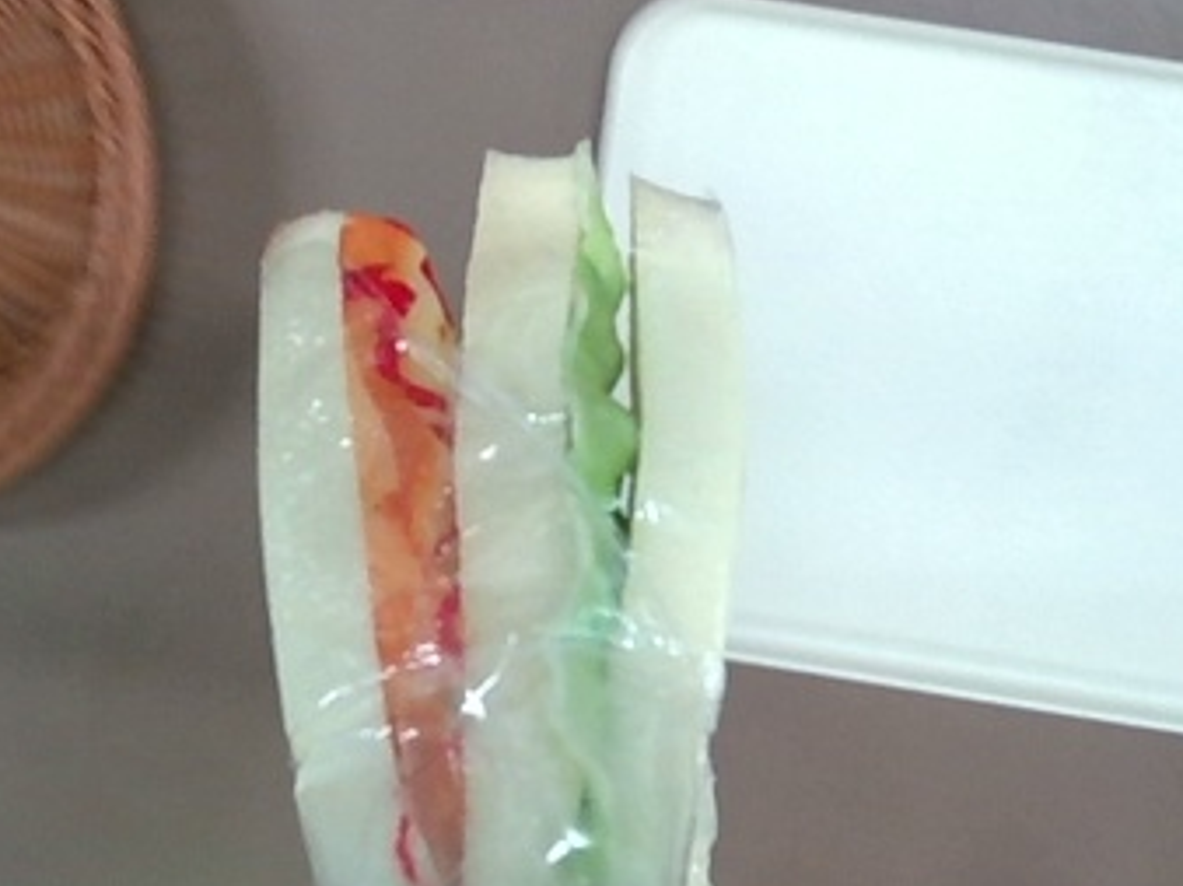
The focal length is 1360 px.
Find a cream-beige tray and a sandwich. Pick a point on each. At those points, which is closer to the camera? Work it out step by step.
Cream-beige tray: at (1160, 386), depth ≈ 54.4 cm
Sandwich: at (498, 635), depth ≈ 14.0 cm
Depths: 14.0 < 54.4
Answer: sandwich
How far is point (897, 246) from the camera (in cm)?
53.8
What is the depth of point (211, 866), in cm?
63.6
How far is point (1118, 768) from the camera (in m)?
0.588
